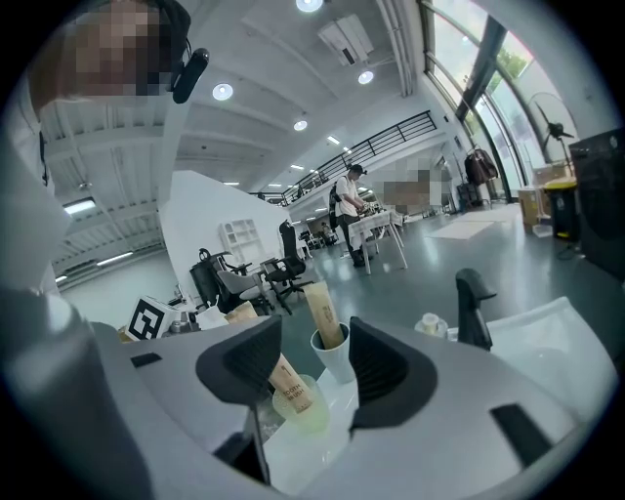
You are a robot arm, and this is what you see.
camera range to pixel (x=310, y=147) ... 603.1cm.
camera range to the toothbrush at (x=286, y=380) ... 18.8cm.
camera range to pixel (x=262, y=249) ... 411.6cm.
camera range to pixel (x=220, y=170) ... 638.8cm.
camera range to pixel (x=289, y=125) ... 534.4cm.
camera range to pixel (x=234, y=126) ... 438.3cm.
